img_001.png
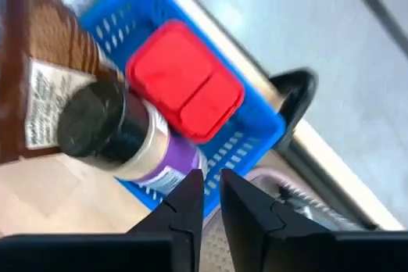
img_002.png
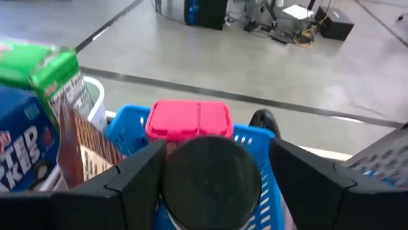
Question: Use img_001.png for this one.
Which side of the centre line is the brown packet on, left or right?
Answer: left

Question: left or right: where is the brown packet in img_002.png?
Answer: left

